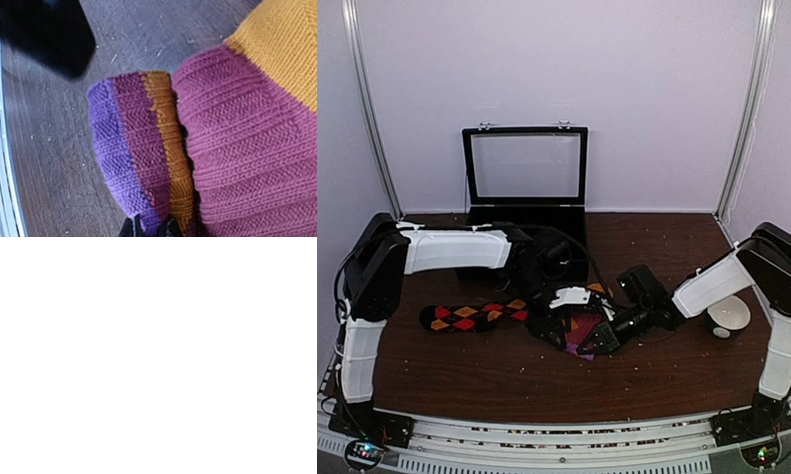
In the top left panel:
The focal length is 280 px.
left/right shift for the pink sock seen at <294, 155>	right by 1.5 inches
